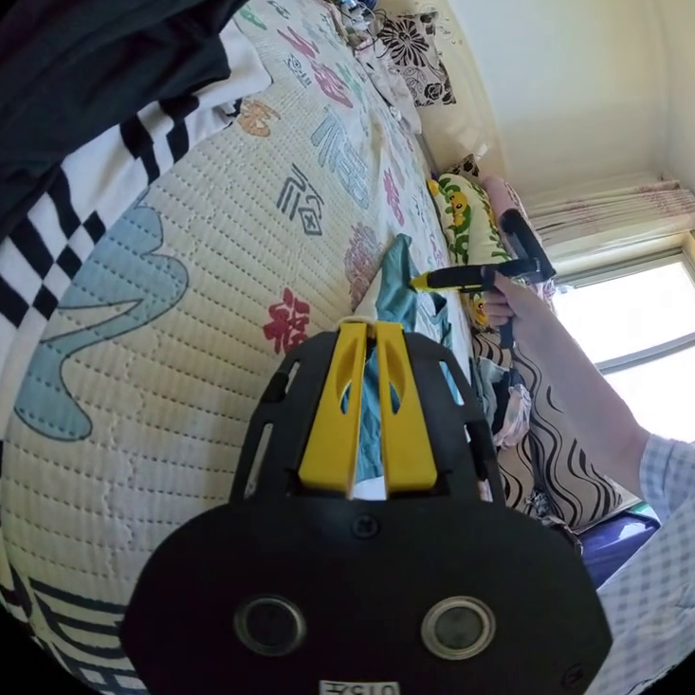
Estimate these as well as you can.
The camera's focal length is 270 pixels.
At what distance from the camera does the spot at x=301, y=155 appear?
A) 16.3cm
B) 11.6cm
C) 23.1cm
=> C) 23.1cm
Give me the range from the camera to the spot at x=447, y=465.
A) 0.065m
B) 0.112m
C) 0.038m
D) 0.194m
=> A) 0.065m
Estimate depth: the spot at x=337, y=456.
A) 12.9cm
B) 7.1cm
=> B) 7.1cm
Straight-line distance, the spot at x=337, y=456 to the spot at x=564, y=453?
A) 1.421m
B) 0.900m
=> A) 1.421m
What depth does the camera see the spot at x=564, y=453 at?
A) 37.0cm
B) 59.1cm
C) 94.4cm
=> C) 94.4cm
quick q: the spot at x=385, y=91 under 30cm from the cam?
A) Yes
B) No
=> B) No
